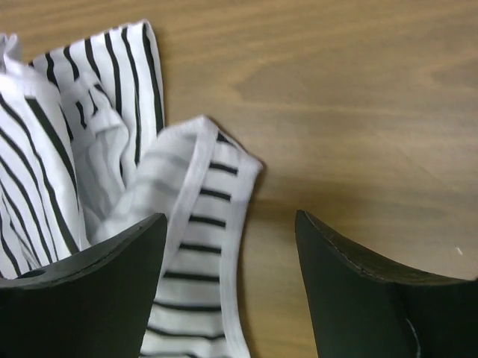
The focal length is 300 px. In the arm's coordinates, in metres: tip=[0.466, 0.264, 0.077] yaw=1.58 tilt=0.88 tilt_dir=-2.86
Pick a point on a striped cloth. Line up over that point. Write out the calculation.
Striped cloth: at (92, 164)
Going straight down, the gripper lands at: (254, 208)
Error right in the image ≈ -0.125 m
Error up in the image ≈ 0.031 m
Image right, in the arm's axes = (cos(yaw), sin(yaw)) = (cos(1.58), sin(1.58)) = (-0.009, 1.000)
Image up, in the arm's axes = (-sin(yaw), cos(yaw)) = (-1.000, -0.009)
Move = error right × image right + error up × image up = -0.125 × (-0.009, 1.000) + 0.031 × (-1.000, -0.009) = (-0.030, -0.125) m
Goal = tip + move = (0.466, 0.264) + (-0.030, -0.125) = (0.436, 0.139) m
Length of the move = √((-0.030)² + (-0.125)²) = 0.129 m
Lined up to begin with (within 0.02 m)? 0.129 ≥ 0.02, so no
